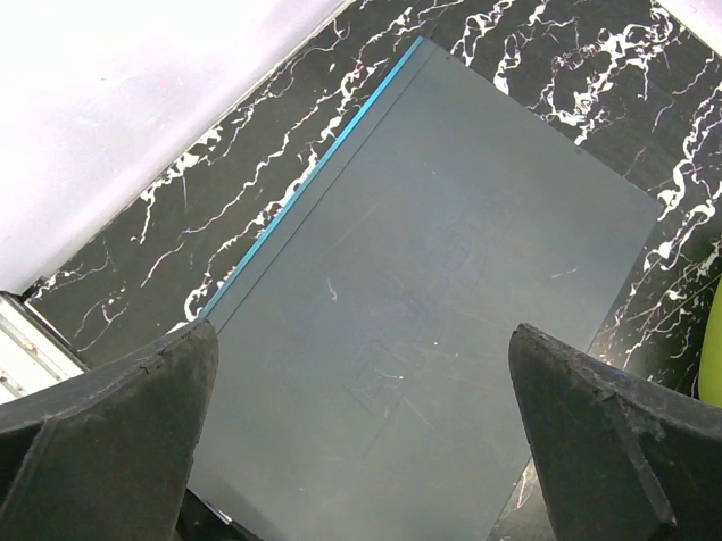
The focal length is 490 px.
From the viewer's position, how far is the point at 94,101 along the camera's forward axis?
0.340 metres

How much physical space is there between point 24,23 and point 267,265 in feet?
0.713

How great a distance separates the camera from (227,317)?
392mm

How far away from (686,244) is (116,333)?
0.569m

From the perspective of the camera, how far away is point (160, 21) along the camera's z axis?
337 millimetres

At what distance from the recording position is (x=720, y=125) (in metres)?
0.553

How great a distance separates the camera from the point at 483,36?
53.3 cm

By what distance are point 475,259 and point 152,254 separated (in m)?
0.285

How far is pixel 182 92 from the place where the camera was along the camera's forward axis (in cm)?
41.4

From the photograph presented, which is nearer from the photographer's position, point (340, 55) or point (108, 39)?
point (108, 39)

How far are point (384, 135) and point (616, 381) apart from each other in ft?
1.235

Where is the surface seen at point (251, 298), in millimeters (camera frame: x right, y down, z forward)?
(-88, 23, 399)

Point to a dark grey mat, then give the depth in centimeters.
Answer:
(431, 259), 42.5 centimeters

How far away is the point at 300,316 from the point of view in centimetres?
40.1

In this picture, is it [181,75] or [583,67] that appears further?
[583,67]

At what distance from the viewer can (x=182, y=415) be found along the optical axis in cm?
12.3

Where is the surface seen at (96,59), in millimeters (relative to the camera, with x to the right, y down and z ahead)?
(-169, -134, 314)

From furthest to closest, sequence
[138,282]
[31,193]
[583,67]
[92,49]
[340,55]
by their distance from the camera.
[583,67]
[340,55]
[138,282]
[31,193]
[92,49]
